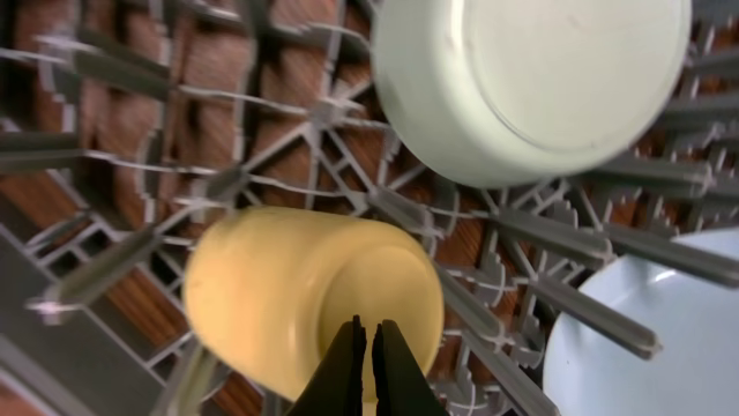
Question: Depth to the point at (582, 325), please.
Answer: It's about 20.8 centimeters away.

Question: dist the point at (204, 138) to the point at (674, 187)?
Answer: Straight line: 21.8 centimeters.

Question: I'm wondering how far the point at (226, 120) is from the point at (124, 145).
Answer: Roughly 5.2 centimeters in a straight line.

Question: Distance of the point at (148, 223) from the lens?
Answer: Looks like 18.0 centimeters.

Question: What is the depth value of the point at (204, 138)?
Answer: 19.4 centimeters, roughly.

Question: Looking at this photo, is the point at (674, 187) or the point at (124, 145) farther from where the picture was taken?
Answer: The point at (124, 145) is further away.

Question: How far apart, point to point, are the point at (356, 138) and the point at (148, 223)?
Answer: 11.1 centimeters or so.

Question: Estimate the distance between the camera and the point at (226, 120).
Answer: Maybe 19.4 centimeters.

